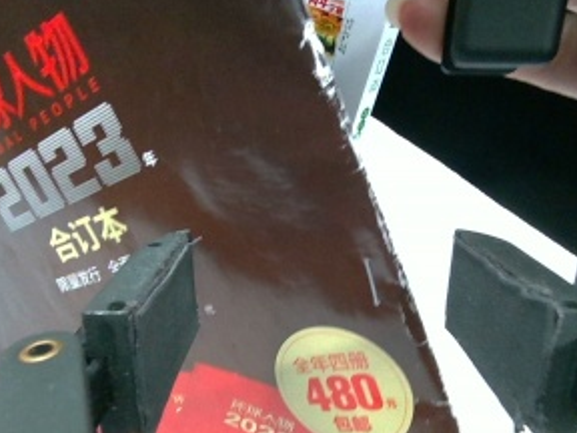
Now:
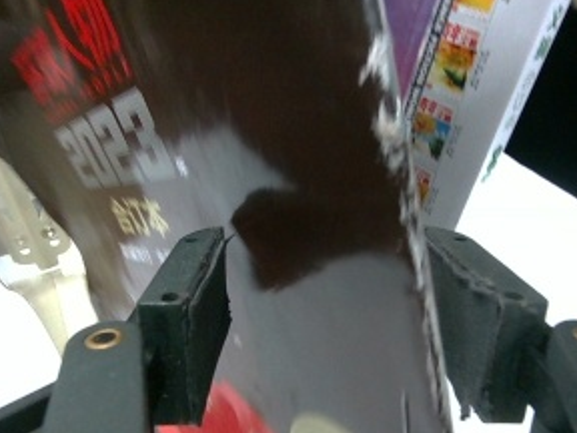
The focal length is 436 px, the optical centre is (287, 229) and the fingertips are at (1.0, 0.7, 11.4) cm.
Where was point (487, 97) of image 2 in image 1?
[354, 62]
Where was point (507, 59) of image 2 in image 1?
[368, 25]
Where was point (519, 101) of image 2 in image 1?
[380, 66]
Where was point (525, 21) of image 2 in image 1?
out of view
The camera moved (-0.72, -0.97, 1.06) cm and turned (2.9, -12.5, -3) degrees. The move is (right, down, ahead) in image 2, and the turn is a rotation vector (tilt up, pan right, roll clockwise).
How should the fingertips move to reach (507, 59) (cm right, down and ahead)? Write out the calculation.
In image 1: (368, 25)
Lens distortion: small
Without the rotation = (368, 25) rotated by (-2.9, 12.5, 3) degrees = (480, 45)
Parallax in x = 480 - 507 = -27 px
Pixels from centre = 480 - 287 = 193 px
Depth = (focal length * move right - pixels from centre * move ahead) / parallax = (436 * (-0.72) - 193 * 1.06) / (-27) = (-313.92 - 204.58) / (-27) = -518.5 / (-27) = 19.2 cm
Right of the camera: about 9.8 cm
Down from the camera: about -7.6 cm
From the fingertips = (right, down, depth) - fingertips = (9.8, -7.6, 19.2) - (1.0, 0.7, 11.4) = (8.8, -8.3, 7.8) cm
Would the fingertips close on that exact spot? no
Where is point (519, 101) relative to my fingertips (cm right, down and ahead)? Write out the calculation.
In image 1: (380, 66)
Lens distortion: small
Without the rotation = (380, 66) rotated by (-2.9, 12.5, 3) degrees = (492, 87)
Parallax in x = 492 - 519 = -27 px
Pixels from centre = 492 - 287 = 205 px
Depth = (focal length * move right - pixels from centre * move ahead) / parallax = (436 * (-0.72) - 205 * 1.06) / (-27) = (-313.92 - 217.3) / (-27) = -531.22 / (-27) = 19.7 cm
Right of the camera = (x - centre x) * depth / focal length = (519 - 287) * 19.7 / 436 = 10.5 cm
Down from the camera = (y - centre y) * depth / focal length = (101 - 229) * 19.7 / 436 = -5.8 cm
From the fingertips = (right, down, depth) - fingertips = (10.5, -5.8, 19.7) - (1.0, 0.7, 11.4) = (9.5, -6.5, 8.3) cm
Would the fingertips close on that exact spot? no
